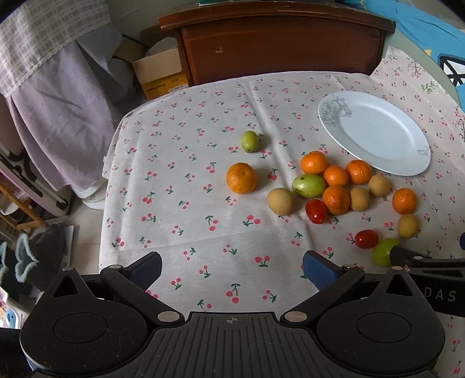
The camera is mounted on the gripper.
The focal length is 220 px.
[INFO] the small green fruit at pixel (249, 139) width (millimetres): 24
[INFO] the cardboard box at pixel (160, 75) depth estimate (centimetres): 47.6
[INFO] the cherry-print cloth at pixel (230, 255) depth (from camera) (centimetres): 21.1
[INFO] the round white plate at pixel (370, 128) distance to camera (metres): 0.289
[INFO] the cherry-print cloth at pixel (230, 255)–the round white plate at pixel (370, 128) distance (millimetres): 296
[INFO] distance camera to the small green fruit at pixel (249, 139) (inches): 10.7
